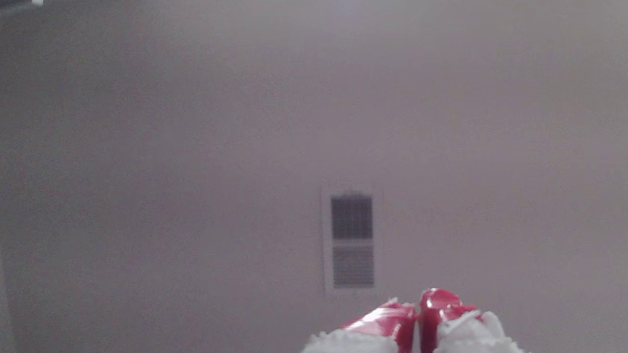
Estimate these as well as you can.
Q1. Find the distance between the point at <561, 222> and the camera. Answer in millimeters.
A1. 960 millimeters

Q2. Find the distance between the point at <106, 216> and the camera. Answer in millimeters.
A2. 1045 millimeters

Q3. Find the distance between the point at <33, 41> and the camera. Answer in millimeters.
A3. 1032 millimeters

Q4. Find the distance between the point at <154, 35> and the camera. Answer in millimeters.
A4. 1006 millimeters

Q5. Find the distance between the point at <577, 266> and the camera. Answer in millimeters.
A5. 961 millimeters

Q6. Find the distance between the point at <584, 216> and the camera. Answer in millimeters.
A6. 953 millimeters

